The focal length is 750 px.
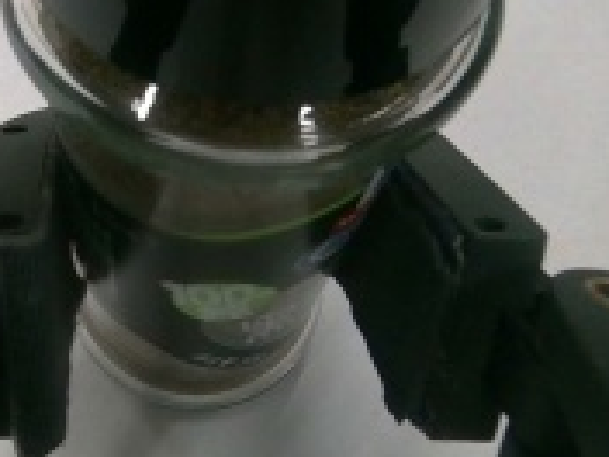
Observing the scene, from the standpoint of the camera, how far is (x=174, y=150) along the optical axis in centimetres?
5.1

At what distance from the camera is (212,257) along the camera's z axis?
6.8 centimetres

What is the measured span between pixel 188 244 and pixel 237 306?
14mm

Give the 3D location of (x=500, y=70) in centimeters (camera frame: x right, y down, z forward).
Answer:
(4.0, -3.3, 16.9)

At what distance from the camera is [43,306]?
2.40 inches

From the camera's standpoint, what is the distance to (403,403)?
0.08 m

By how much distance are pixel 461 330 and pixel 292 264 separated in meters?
0.02

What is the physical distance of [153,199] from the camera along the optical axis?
0.201 feet

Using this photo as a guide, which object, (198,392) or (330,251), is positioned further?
(198,392)

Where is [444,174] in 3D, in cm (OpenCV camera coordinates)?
(1.3, -0.5, 7.9)

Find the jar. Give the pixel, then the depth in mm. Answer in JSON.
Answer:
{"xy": [216, 91], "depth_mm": 49}

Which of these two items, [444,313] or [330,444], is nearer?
[444,313]

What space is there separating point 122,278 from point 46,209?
15 millimetres

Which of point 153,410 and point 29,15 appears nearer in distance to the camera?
point 29,15

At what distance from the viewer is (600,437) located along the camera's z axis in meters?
0.05

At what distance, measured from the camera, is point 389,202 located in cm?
8.1

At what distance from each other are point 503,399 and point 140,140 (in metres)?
0.04

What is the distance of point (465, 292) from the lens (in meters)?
0.07
